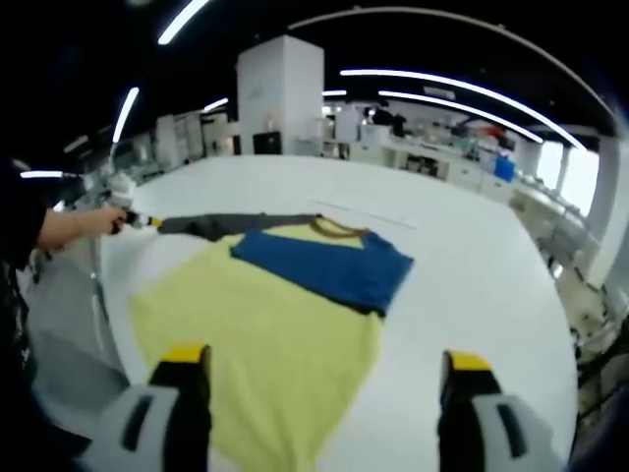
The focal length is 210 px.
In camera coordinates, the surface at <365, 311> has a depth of 10 in.
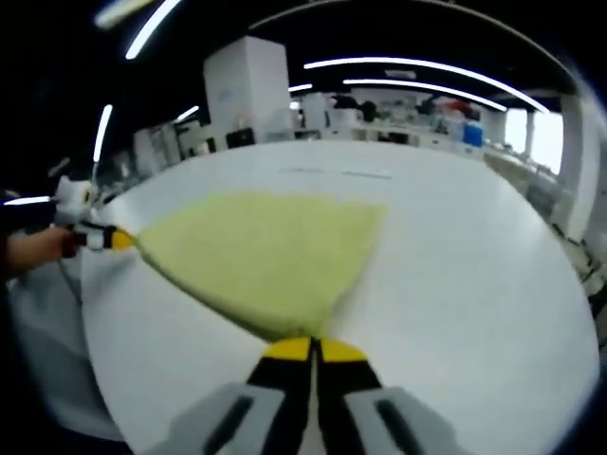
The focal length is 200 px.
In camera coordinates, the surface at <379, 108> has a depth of 183 in.
